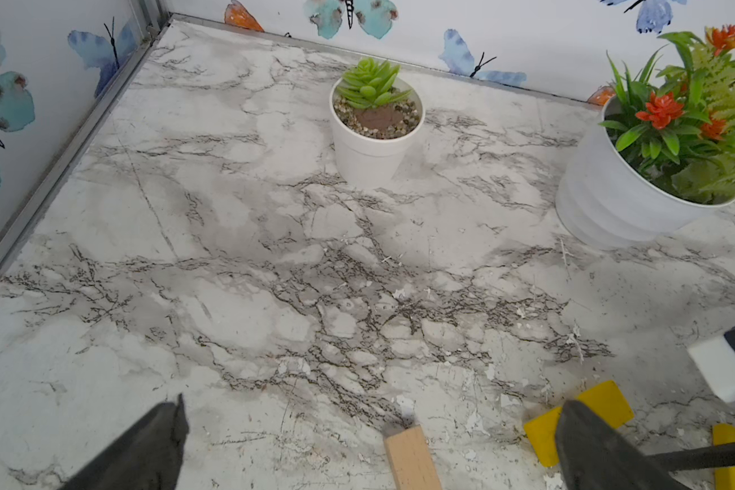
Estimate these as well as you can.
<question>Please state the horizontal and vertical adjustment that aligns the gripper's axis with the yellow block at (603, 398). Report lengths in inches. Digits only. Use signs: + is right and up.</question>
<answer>[+8, -7]</answer>
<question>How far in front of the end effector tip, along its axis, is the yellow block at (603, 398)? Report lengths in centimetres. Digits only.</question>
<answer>15</answer>
